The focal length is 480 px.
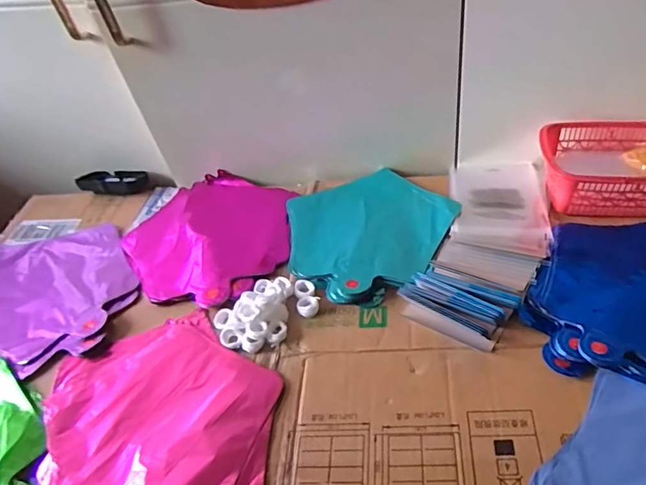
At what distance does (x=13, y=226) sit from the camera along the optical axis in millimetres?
841

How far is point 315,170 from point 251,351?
344mm

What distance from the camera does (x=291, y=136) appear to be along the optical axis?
2.579 feet

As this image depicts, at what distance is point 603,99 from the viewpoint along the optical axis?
0.67 metres

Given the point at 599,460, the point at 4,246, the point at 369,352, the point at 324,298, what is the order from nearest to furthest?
1. the point at 599,460
2. the point at 369,352
3. the point at 324,298
4. the point at 4,246

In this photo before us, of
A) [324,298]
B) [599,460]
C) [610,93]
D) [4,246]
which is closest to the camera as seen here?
[599,460]

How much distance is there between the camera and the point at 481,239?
0.61 m

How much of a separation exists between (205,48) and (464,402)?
580mm

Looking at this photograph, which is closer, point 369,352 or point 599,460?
point 599,460

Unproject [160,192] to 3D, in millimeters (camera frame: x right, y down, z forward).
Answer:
(-263, -78, 841)

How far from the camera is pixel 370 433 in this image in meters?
0.47

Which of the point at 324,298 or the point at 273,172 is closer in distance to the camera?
the point at 324,298

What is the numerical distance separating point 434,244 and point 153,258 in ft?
1.29

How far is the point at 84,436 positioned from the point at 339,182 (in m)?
0.50

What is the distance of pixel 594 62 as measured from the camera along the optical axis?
0.64m

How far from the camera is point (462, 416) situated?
45.9 centimetres

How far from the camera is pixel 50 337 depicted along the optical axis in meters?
0.62

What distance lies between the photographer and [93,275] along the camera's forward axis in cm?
69.1

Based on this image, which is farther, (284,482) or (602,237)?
(602,237)

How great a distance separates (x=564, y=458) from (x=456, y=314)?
0.19 meters

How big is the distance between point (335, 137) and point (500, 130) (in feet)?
0.83

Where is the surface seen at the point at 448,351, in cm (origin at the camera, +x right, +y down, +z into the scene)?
(14.1, 12.2, 51.8)

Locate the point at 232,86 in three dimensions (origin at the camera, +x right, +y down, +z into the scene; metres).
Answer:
(-0.129, -0.227, 0.755)
